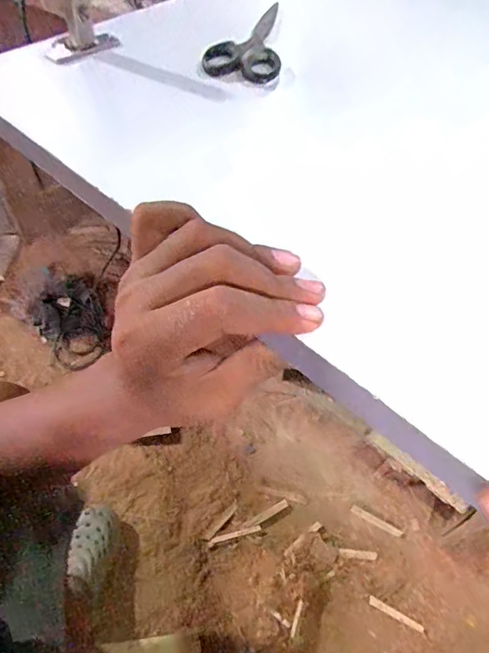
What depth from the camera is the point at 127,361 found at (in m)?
0.21

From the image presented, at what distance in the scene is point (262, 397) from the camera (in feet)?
3.55

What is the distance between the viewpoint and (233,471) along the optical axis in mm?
979

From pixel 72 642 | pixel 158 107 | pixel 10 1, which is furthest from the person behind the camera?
pixel 10 1

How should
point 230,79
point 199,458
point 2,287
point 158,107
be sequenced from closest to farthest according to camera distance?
point 230,79, point 158,107, point 199,458, point 2,287

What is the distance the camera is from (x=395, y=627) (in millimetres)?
797

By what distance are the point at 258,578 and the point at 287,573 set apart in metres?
0.06

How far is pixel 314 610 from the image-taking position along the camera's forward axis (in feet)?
2.60

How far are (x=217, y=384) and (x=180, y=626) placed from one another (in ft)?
2.40

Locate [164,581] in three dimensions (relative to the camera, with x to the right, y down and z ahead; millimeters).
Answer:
(-149, 481, 804)

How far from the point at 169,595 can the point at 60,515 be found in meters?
0.42

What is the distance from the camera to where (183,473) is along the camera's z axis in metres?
0.97

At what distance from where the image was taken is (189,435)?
101.8cm

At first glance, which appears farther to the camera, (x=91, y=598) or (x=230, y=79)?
(x=91, y=598)

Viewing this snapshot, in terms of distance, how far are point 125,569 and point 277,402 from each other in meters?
0.50

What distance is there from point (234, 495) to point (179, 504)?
119mm

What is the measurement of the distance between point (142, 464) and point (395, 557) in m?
0.55

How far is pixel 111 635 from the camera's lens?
2.360 ft

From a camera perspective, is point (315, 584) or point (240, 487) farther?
point (240, 487)

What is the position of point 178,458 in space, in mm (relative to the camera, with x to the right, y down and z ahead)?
(-150, 301, 997)

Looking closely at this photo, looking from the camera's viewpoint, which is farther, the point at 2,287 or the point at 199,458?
the point at 2,287

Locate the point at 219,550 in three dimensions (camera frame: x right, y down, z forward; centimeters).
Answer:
(-4.9, 44.4, 85.7)

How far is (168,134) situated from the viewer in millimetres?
641
